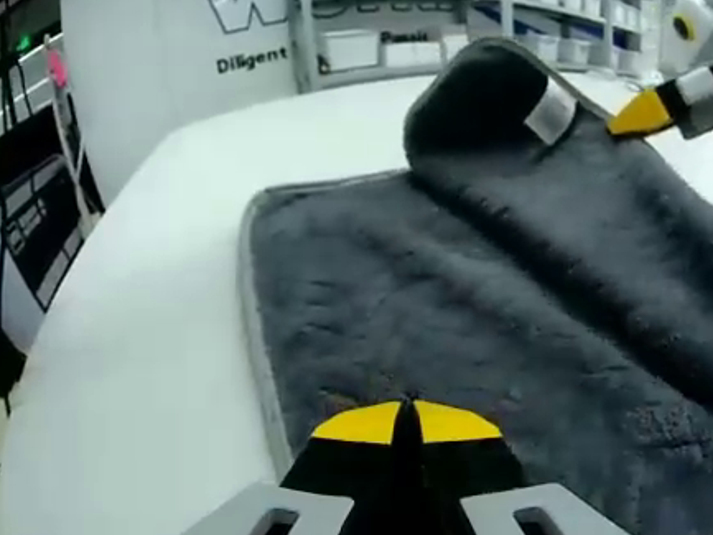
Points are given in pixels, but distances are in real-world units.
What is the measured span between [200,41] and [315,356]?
2.65 metres

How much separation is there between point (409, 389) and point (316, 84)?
84.62 inches

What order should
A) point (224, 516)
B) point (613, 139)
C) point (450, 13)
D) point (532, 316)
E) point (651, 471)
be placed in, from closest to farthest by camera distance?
point (224, 516) → point (651, 471) → point (532, 316) → point (613, 139) → point (450, 13)

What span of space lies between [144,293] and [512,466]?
24.3 cm

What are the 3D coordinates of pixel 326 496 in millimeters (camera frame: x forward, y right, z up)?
(62, -8, -48)

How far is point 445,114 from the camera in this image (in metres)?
0.25

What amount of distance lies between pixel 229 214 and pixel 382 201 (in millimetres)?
139

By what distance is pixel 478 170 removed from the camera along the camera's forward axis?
23.8 cm

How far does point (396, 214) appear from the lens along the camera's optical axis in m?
0.24

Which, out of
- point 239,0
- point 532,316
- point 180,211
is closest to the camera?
point 532,316

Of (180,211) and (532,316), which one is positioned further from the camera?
(180,211)

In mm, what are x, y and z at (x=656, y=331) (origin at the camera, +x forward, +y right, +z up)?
(112, 132, -32)

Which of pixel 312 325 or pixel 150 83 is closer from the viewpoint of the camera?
pixel 312 325

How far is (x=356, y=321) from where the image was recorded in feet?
0.55

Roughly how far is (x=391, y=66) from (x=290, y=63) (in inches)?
29.65

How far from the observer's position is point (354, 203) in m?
0.26

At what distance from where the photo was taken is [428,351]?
0.484 feet

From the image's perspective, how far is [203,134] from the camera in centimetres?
68.3

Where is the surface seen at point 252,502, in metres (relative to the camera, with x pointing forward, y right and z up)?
(0.059, -0.023, -0.049)

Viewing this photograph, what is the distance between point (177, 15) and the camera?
1.74 m

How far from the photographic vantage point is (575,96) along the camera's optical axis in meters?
0.20

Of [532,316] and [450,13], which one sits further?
[450,13]

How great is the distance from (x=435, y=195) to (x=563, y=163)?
101 millimetres
